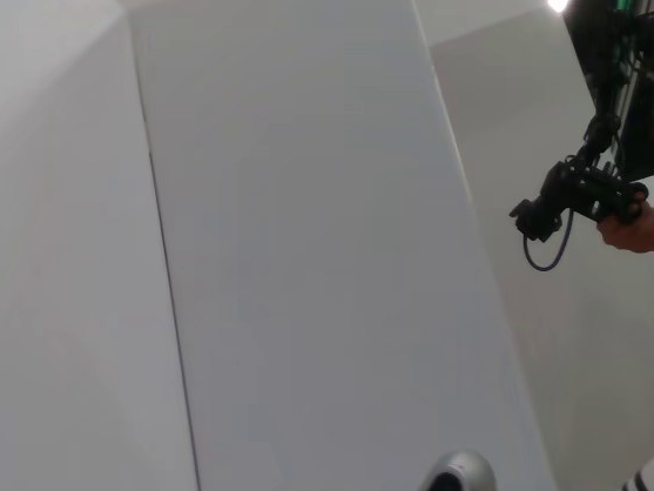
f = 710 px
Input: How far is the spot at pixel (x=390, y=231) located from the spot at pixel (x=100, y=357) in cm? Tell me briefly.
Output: Around 34.0 cm.
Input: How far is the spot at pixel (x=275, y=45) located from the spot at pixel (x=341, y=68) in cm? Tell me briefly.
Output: Around 9.8 cm.
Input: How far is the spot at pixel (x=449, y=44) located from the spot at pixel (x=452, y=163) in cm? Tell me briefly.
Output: Around 187.7 cm.
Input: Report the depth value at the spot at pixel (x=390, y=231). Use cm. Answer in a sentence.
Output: It's 82.3 cm away.
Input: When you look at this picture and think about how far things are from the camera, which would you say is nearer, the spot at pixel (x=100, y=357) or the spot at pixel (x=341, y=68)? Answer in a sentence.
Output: The closer one is the spot at pixel (x=100, y=357).
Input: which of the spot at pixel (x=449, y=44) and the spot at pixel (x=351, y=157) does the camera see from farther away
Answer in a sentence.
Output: The spot at pixel (x=449, y=44), it's more distant.
